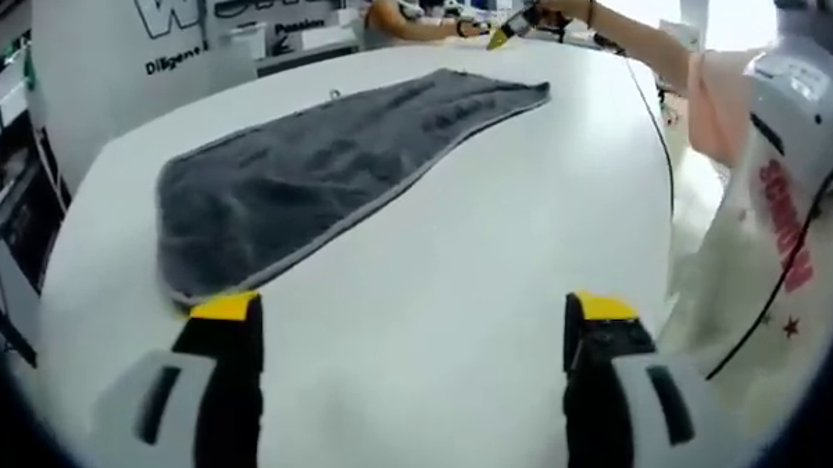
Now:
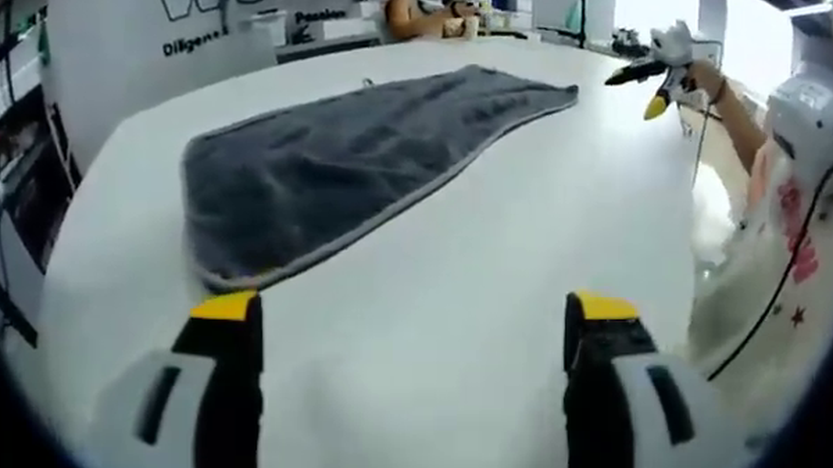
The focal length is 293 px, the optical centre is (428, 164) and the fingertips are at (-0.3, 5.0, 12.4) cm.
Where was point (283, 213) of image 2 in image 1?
[242, 232]
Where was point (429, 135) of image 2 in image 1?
[387, 146]
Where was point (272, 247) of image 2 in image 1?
[229, 266]
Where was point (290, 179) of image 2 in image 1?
[250, 199]
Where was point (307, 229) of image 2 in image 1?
[261, 248]
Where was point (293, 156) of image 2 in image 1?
[255, 175]
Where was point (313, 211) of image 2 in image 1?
[269, 230]
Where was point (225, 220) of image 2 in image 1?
[191, 241]
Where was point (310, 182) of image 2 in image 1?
[268, 201]
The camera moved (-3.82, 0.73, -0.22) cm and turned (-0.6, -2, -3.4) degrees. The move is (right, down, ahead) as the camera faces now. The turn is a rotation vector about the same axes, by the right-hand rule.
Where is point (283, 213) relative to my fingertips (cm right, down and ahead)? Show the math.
Same point in image 1: (242, 232)
Lens distortion: too large to triangulate
Estimated depth ≈ 22.6 cm
Right of the camera ≈ -12.3 cm
Down from the camera ≈ 4.2 cm
Offset = (right, down, depth) − fingertips = (-12.3, 4.2, 22.6) − (-0.3, 5.0, 12.4) = (-12.0, -0.8, 10.2) cm
Would the fingertips close on that exact spot? no
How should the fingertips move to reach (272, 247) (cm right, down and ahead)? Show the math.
Same point in image 1: (229, 266)
Lens distortion: too large to triangulate
Estimated depth ≈ 19.5 cm
Right of the camera ≈ -11.9 cm
Down from the camera ≈ 6.4 cm
Offset = (right, down, depth) − fingertips = (-11.9, 6.4, 19.5) − (-0.3, 5.0, 12.4) = (-11.6, 1.4, 7.1) cm
Would the fingertips close on that exact spot? no
